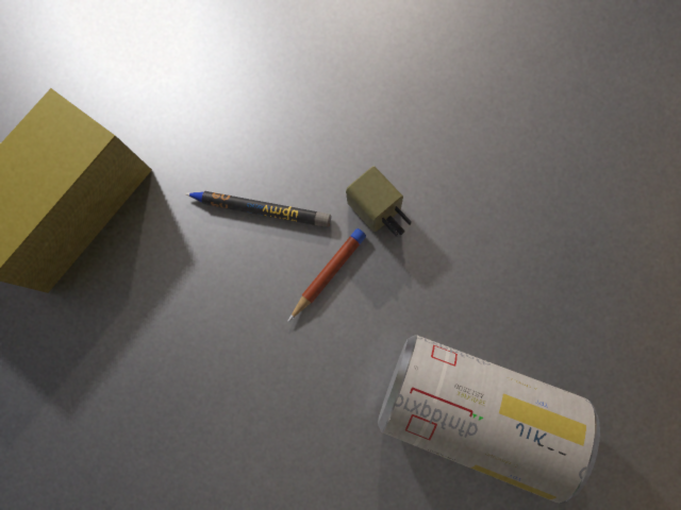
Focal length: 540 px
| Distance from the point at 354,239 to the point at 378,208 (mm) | 35 |
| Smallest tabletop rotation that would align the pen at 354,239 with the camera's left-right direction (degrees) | 51 |
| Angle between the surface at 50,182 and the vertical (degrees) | 90 |
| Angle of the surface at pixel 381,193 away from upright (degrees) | 90 |
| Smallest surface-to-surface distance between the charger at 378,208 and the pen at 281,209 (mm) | 15 |
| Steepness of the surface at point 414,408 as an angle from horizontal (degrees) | 19 |
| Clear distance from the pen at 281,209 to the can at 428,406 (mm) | 104 |
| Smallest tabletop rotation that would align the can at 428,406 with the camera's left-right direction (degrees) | 21 |
